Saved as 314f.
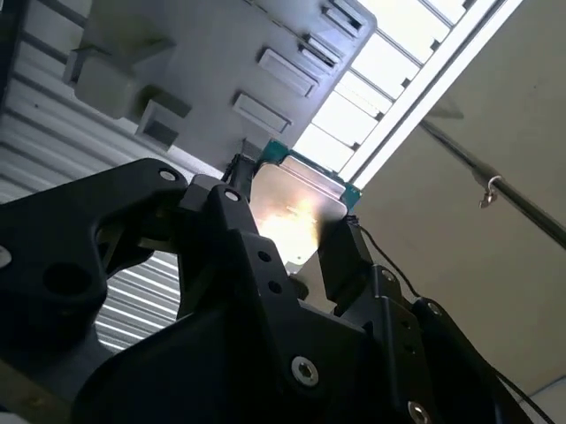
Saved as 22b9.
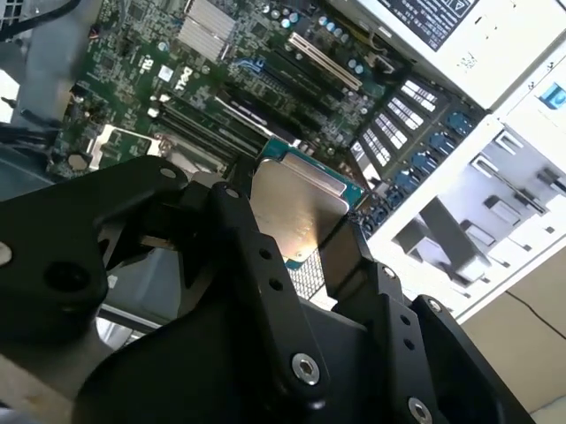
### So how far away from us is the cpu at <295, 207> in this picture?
Roughly 14.1 centimetres from the viewpoint.

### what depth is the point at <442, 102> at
That's 28.7 centimetres.

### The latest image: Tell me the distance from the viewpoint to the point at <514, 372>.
Somewhere near 219.7 centimetres.

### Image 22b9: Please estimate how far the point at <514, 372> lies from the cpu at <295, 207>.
Best guess: 272.6 centimetres.

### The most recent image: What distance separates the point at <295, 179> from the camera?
Around 13.6 centimetres.

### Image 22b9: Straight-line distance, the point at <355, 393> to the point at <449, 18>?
About 22.7 centimetres, straight-line.

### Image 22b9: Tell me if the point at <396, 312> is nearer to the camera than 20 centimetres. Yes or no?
Yes

